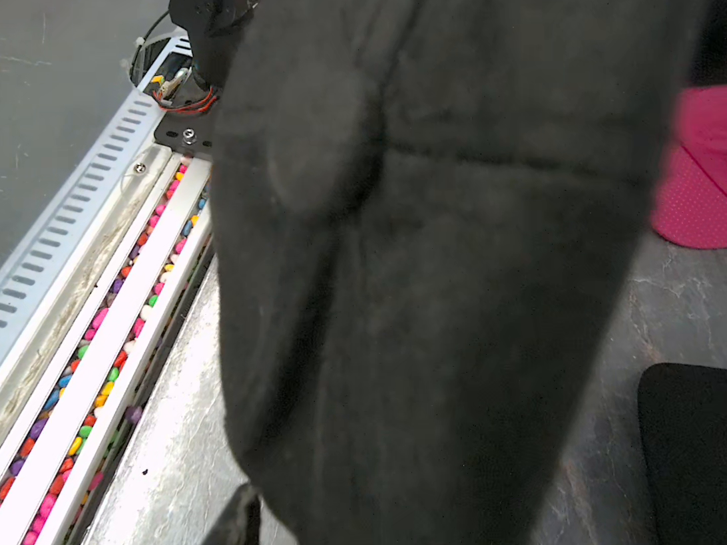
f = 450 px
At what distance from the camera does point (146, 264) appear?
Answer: 13.5 inches
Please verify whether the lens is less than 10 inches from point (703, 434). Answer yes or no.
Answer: no
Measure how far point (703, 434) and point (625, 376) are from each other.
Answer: 2.1 inches
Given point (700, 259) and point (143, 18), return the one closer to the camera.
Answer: point (700, 259)
